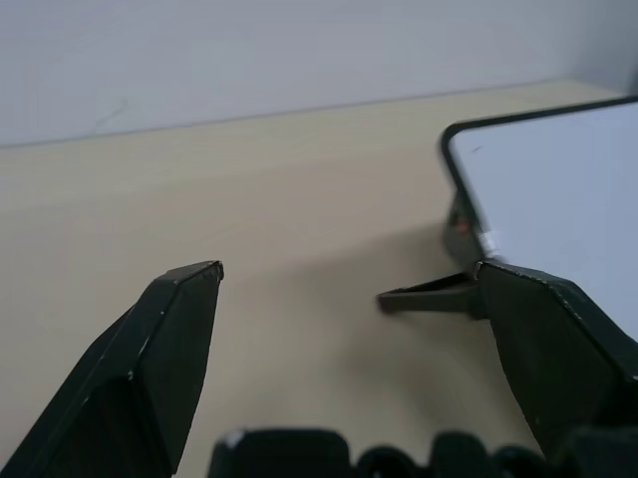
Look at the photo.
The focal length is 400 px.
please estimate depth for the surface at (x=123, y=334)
Roughly 63 mm from the viewpoint.
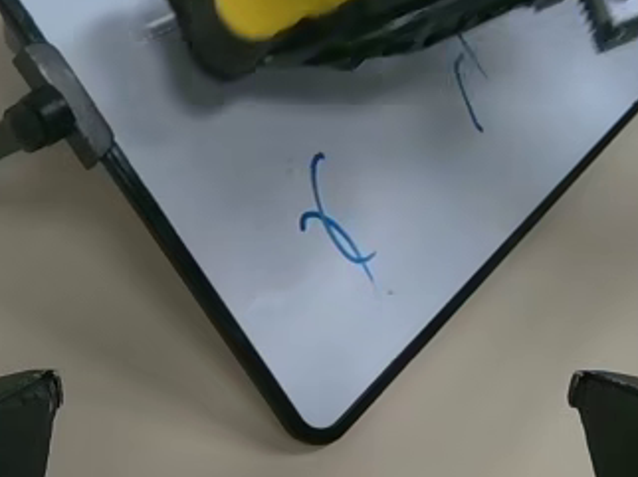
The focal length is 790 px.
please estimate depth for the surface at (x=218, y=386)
Roughly 205 mm from the viewpoint.
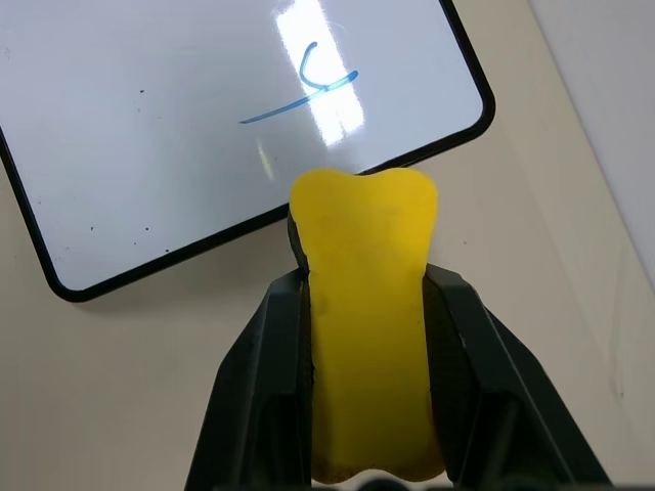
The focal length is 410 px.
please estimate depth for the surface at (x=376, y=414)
Roughly 79 mm from the viewpoint.
